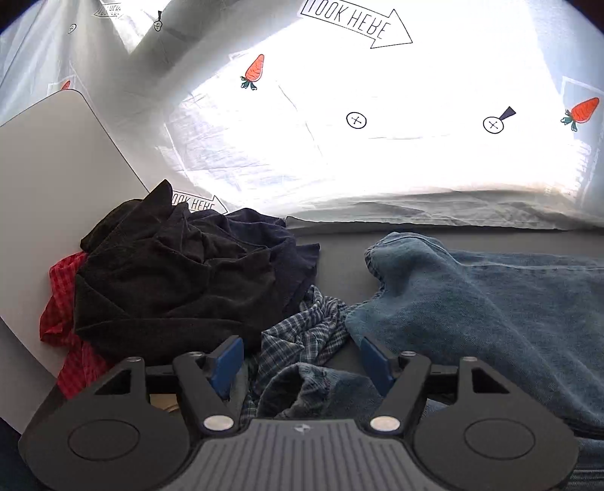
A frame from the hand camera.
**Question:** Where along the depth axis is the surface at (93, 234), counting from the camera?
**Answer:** 37.1 cm

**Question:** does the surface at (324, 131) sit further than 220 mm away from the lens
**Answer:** yes

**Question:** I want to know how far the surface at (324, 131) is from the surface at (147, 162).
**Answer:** 37.2 cm

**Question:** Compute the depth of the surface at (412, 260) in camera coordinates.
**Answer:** 29.5 cm

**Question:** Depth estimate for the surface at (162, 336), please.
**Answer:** 23.4 cm

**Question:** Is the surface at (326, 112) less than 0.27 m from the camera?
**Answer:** no

